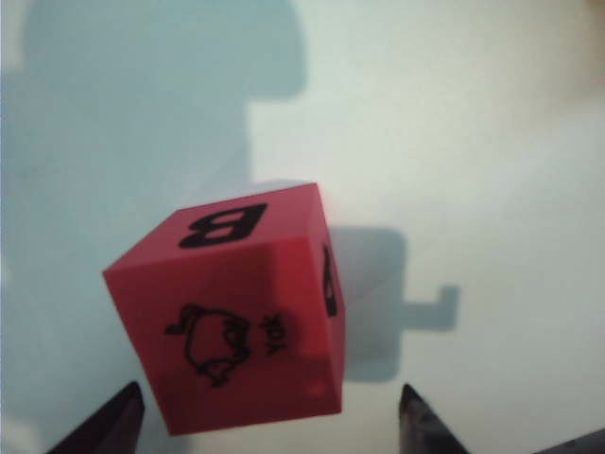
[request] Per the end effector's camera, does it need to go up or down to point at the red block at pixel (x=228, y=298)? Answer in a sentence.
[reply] Shift up, then it points at the red block at pixel (x=228, y=298).
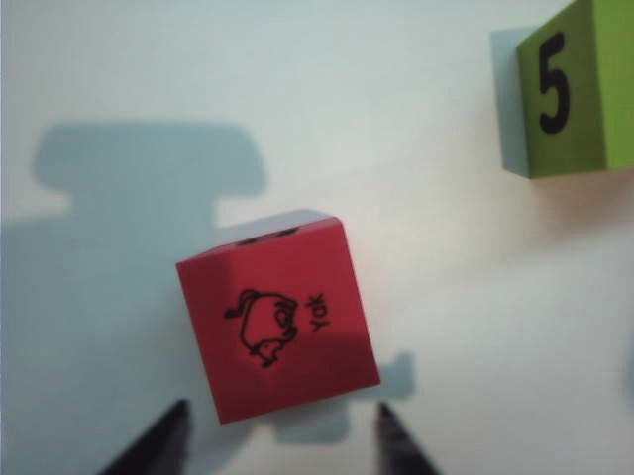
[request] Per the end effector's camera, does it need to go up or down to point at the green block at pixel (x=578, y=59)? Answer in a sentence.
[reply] Shift up, then it points at the green block at pixel (x=578, y=59).
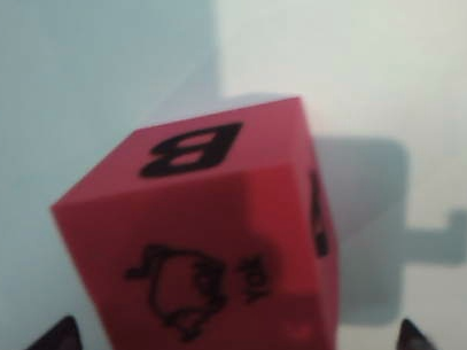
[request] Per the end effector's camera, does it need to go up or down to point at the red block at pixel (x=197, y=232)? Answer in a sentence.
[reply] Shift up, then it points at the red block at pixel (x=197, y=232).
